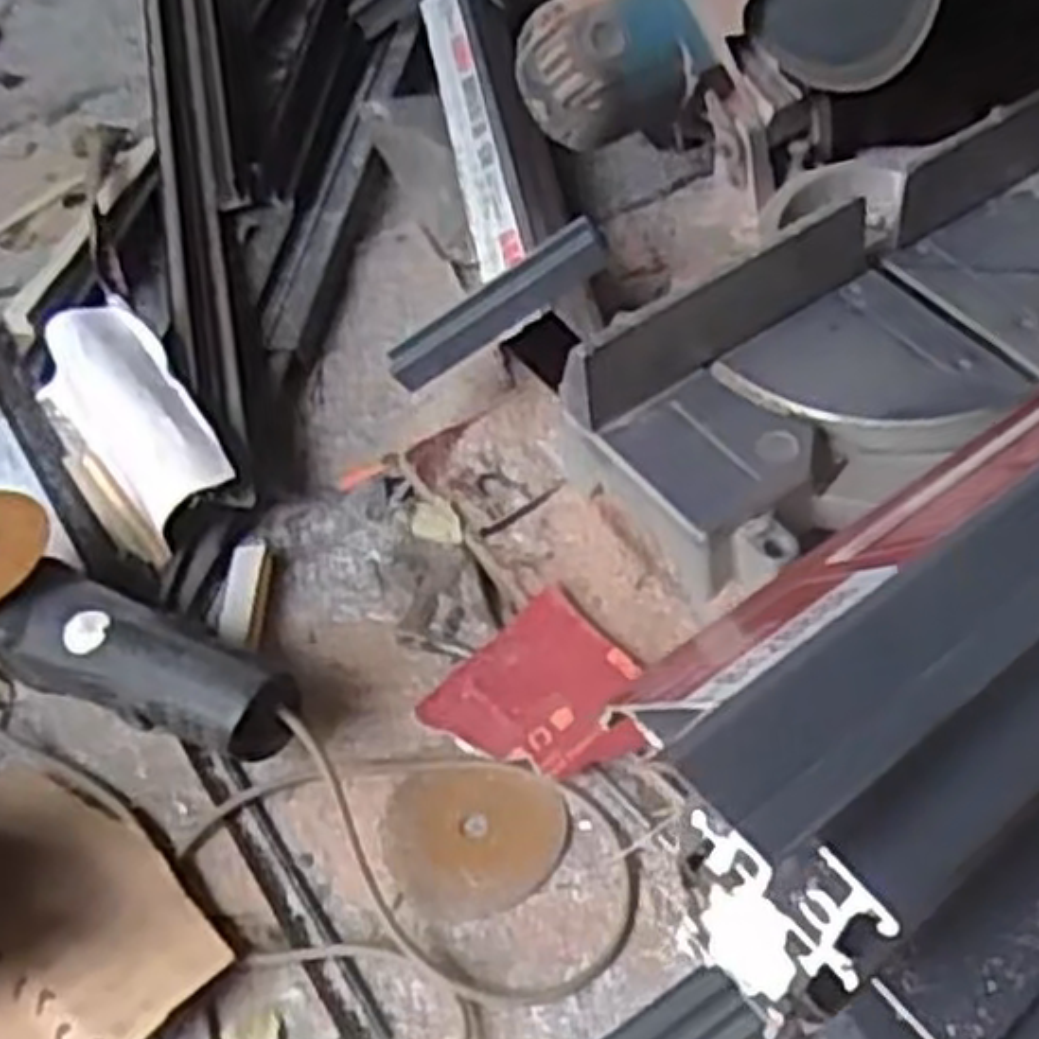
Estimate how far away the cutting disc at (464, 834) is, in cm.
75.8
